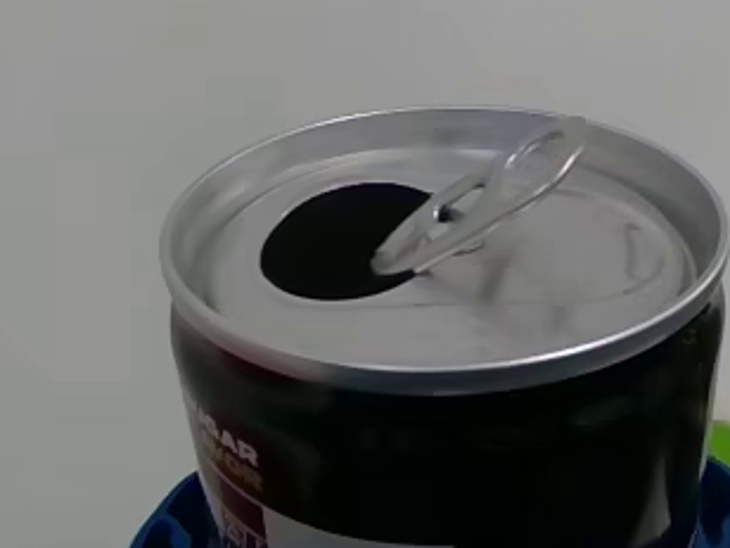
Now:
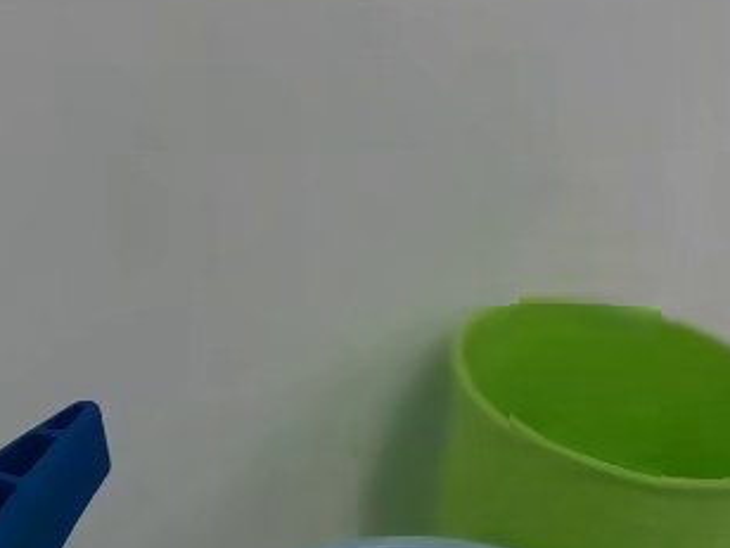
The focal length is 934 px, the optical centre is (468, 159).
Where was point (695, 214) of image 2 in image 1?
[724, 314]
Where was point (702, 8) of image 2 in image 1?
[726, 115]
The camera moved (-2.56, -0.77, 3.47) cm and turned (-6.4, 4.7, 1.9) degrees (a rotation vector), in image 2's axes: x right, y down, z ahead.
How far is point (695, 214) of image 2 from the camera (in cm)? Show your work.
Match in image 1: (724, 314)
Lens distortion: small
Corrected for the turn = (724, 314) rotated by (6.4, -4.7, -1.9) degrees = (644, 199)
Parallax in x = 644 − 695 = -51 px
Pixels from centre = 644 − 468 = 176 px
Depth = (focal length × move right − pixels from centre × move ahead) ÷ parallax = (934 × (-2.56) − 176 × 3.47) ÷ (-51) = (-2391.04 − 610.72) ÷ (-51) = -3001.76 ÷ (-51) = 58.9 cm
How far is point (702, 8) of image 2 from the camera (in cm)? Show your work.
Match in image 1: (726, 115)
Lens distortion: small
Corrected for the turn = (726, 115) rotated by (6.4, -4.7, -1.9) degrees = (644, 4)
Parallax in x = 644 − 702 = -58 px
Pixels from centre = 644 − 468 = 176 px
Depth = (focal length × move right − pixels from centre × move ahead) ÷ parallax = (934 × (-2.56) − 176 × 3.47) ÷ (-58) = (-2391.04 − 610.72) ÷ (-58) = -3001.76 ÷ (-58) = 51.8 cm
